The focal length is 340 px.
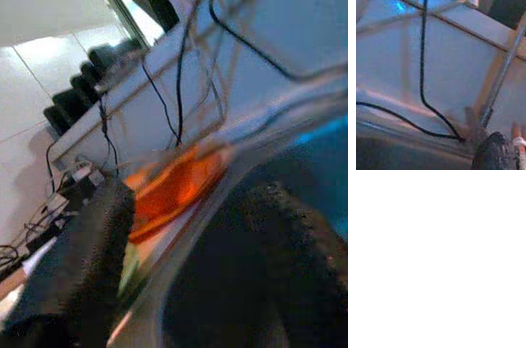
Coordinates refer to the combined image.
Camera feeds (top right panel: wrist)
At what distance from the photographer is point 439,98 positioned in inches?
23.61

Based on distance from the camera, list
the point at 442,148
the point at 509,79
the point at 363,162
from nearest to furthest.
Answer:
1. the point at 363,162
2. the point at 442,148
3. the point at 509,79

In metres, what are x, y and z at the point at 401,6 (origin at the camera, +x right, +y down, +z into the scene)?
(-0.060, -0.125, 0.572)

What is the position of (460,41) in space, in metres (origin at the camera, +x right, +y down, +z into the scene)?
(0.036, -0.076, 0.600)

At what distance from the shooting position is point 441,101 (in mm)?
601

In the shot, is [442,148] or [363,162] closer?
[363,162]

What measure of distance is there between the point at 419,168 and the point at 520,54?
0.921 ft

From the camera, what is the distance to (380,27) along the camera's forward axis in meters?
0.57

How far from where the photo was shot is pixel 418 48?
589mm

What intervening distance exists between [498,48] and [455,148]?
201mm

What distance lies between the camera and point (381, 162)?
48.7cm

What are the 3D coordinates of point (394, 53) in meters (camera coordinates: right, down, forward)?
(-0.075, -0.050, 0.582)

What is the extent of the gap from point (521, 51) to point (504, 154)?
21.82 inches

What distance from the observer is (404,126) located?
57.2cm

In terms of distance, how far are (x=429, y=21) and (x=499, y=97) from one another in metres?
0.19

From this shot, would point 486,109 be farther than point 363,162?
Yes

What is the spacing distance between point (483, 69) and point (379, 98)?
0.627 feet

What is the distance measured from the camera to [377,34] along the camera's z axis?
0.57 meters

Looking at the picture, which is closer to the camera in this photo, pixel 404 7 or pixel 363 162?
pixel 363 162

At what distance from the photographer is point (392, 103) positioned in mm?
580

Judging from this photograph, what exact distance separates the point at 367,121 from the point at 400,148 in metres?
0.07

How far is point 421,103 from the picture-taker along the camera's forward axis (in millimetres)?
596

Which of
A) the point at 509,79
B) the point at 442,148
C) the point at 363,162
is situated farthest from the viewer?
the point at 509,79
